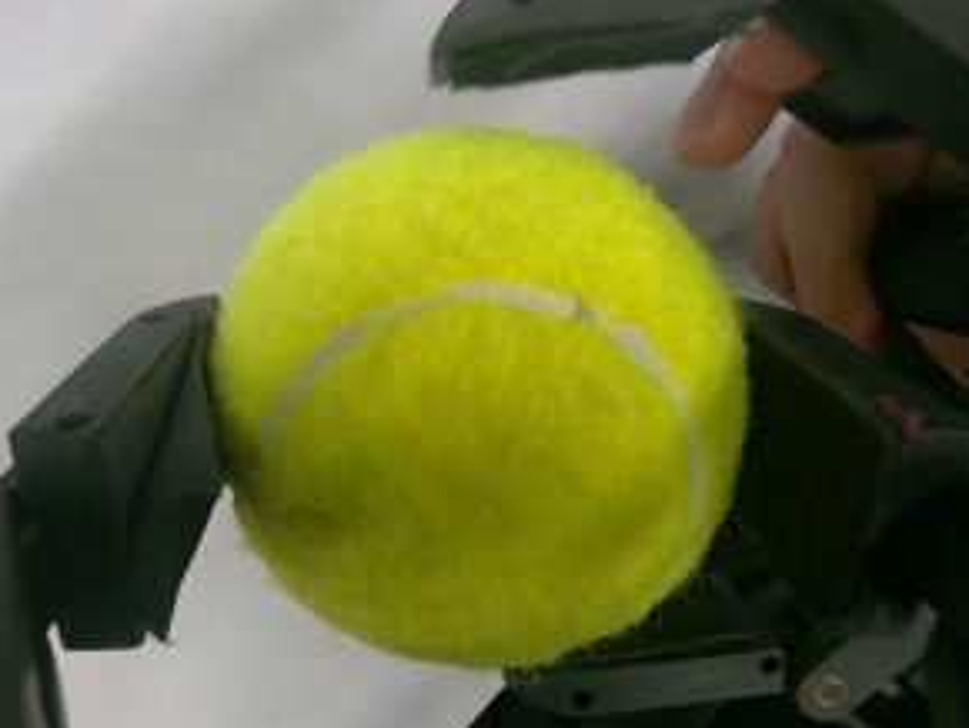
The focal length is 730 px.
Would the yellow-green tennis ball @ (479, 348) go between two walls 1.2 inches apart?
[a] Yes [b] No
[b]
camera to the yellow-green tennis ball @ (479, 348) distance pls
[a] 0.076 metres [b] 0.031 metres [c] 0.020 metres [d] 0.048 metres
[a]
